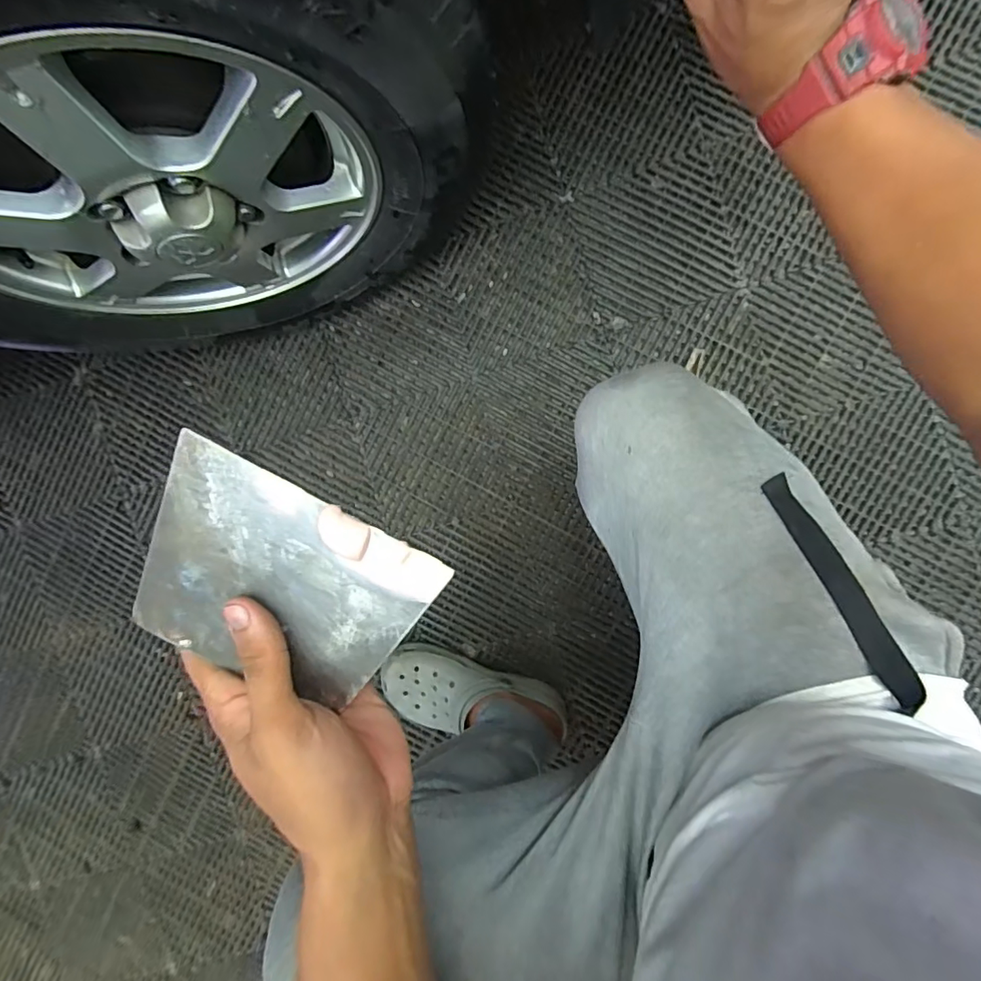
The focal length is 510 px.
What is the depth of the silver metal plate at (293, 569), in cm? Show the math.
Edge pixels: (174, 447), (445, 587)
Real span: about 15.2 cm
Span in the image = sqrt((445 - 174)^2 + (587 - 447)^2) = 305 px
Distance from the camera = focal length * real span / span in the image = 510 * 15.2 / 305 = 25.4 cm
